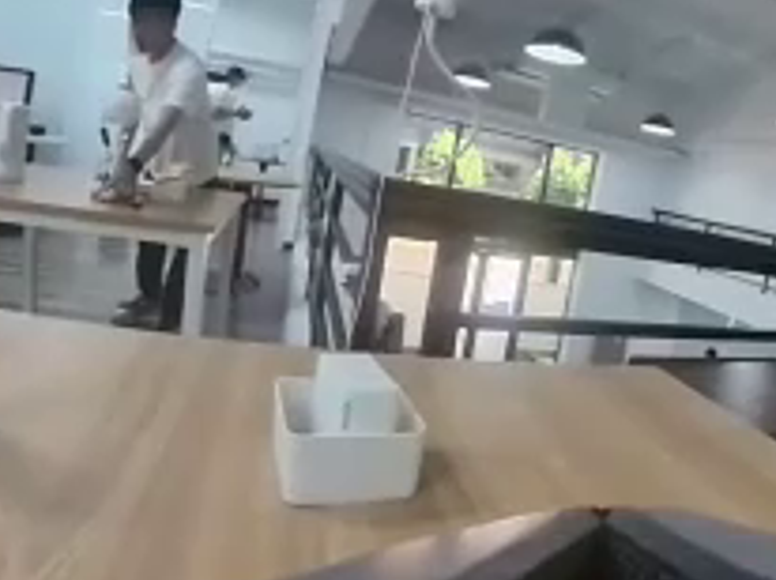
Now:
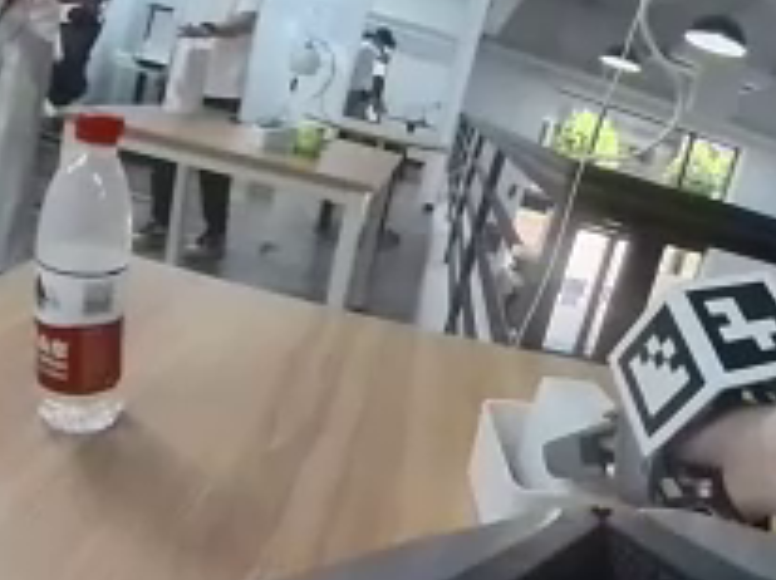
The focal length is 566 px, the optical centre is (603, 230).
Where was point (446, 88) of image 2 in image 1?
[294, 123]
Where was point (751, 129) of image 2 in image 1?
[606, 134]
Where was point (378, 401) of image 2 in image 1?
[202, 400]
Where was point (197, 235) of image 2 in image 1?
[53, 296]
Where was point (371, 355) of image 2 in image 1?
[199, 367]
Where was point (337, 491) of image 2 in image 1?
[162, 466]
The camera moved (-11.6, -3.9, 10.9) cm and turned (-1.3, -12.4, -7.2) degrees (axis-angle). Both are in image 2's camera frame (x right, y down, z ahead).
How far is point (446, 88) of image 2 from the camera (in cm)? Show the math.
Match in image 1: (294, 123)
Lens distortion: too large to triangulate
Depth ≈ 472.5 cm
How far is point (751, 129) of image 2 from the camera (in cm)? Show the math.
Match in image 1: (606, 134)
Lens distortion: small
Without the rotation = (606, 134) rotated by (1.3, 12.4, 7.2) degrees = (744, 127)
Parallax in x = 744 − 751 = -7 px, too small to triangulate
Depth ≈ 595.1 cm
